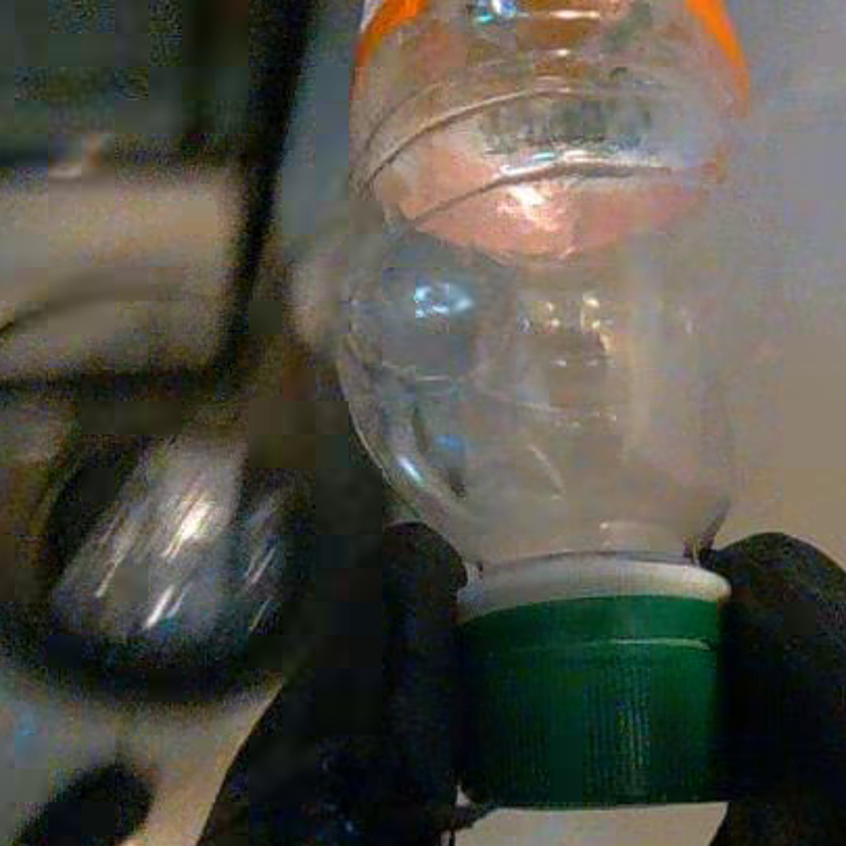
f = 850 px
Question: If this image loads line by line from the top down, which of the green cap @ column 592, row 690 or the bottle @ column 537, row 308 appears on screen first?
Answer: the bottle

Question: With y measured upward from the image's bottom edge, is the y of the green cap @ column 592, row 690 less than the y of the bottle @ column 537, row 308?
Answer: yes

